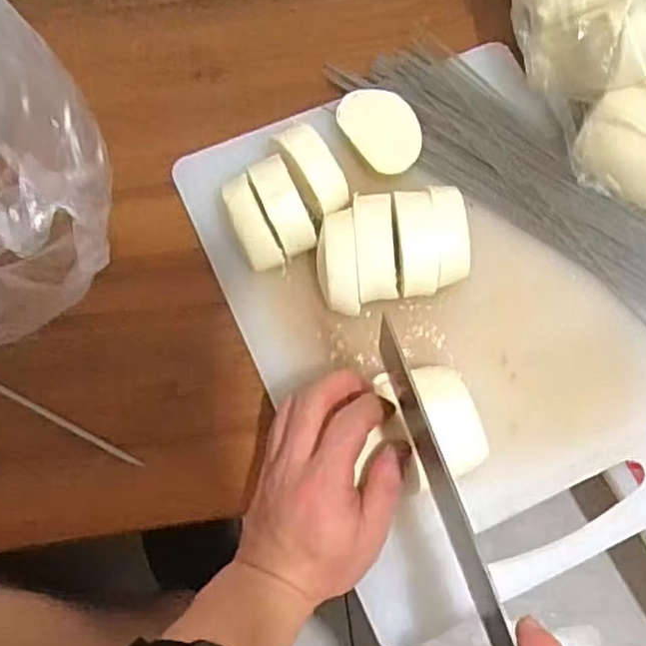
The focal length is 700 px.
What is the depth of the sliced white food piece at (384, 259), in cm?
46.7
